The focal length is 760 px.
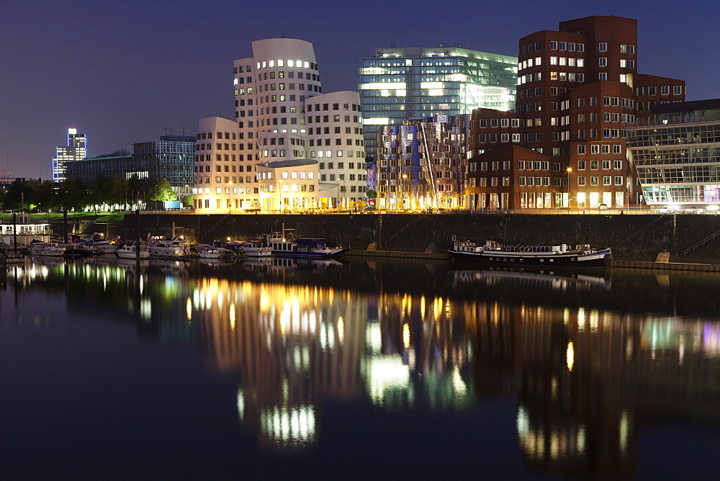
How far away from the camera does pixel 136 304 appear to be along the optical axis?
64250 mm

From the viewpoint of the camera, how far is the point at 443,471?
26547mm

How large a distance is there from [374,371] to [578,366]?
1074 cm

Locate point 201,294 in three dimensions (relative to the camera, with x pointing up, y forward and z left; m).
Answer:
(-4.97, 69.69, 14.44)

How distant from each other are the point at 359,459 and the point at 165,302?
41.4m

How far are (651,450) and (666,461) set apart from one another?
3.03ft

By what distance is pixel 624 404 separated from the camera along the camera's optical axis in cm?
3334

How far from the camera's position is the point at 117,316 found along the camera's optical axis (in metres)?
58.3

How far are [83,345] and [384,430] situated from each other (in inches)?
969

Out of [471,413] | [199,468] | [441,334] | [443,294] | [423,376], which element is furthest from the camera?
[443,294]

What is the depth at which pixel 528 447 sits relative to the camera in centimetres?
2856

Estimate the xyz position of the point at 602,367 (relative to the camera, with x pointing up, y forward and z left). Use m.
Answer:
(-6.63, 39.78, -12.64)

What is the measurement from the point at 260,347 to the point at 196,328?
8.53 metres

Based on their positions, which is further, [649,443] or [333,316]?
[333,316]

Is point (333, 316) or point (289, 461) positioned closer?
point (289, 461)

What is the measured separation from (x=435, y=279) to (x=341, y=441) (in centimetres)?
5027

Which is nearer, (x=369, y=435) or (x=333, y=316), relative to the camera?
(x=369, y=435)

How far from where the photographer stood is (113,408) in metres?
33.7

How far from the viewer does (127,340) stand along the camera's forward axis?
49125 mm

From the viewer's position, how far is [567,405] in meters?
33.1

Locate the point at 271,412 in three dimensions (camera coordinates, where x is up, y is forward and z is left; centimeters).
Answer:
(-737, 3272, 381)

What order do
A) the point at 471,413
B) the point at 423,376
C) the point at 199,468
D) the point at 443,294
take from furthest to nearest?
the point at 443,294 → the point at 423,376 → the point at 471,413 → the point at 199,468

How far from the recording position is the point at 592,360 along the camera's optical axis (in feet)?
136
